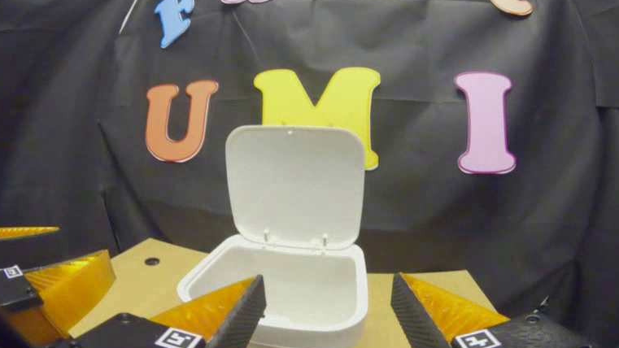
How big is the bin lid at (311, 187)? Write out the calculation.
True span ≈ 19.1 cm
Opposite edges: (228, 184), (364, 189)
Apparent span = √((364 - 228)² + (189 - 184)²) = 136 px
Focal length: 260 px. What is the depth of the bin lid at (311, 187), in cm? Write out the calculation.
Distance = focal length · true span / apparent span = 260 · 19.1 / 136 = 36.5 cm
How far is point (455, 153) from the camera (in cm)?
60.9
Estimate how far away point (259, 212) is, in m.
0.363
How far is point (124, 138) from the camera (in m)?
0.761
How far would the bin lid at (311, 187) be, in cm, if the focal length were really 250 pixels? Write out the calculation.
Distance = focal length · true span / apparent span = 250 · 19.1 / 136 = 35.1 cm
